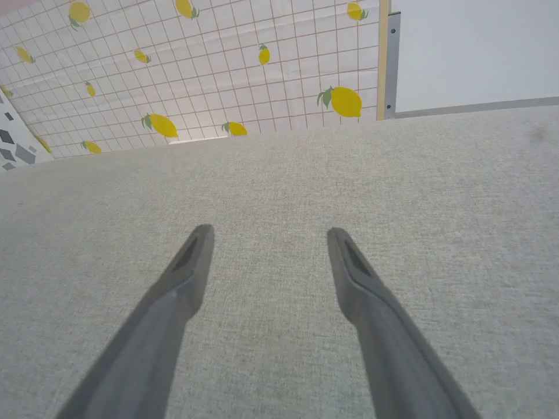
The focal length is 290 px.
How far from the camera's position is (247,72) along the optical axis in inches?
29.19

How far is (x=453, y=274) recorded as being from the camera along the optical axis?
161mm

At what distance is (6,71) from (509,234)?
1.294 metres

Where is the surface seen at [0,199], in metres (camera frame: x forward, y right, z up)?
(0.332, -0.355, 0.012)

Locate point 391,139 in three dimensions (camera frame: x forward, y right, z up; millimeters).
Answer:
(293, 112, 70)

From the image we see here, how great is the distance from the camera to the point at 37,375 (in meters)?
0.153

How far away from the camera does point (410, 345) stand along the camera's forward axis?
65mm

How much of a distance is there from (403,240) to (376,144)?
134mm

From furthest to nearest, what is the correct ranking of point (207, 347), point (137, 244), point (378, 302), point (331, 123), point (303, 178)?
point (331, 123) → point (303, 178) → point (137, 244) → point (207, 347) → point (378, 302)

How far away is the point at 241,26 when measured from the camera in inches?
26.51

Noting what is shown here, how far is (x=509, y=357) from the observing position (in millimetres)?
128

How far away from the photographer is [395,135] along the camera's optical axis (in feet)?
0.988

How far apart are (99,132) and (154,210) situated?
0.892 meters

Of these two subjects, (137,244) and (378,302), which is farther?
(137,244)

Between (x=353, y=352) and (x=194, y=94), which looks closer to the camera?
(x=353, y=352)

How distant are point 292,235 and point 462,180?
137 mm

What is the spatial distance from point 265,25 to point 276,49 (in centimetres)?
5.8

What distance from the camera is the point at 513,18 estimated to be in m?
0.721

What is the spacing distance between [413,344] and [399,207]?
15.7cm

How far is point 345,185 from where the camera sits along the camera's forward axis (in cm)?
23.8

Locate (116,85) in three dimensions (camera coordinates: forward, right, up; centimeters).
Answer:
(81.6, -48.7, 37.1)

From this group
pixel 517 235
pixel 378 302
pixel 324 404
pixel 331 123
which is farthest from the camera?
pixel 331 123

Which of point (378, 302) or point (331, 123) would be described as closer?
point (378, 302)
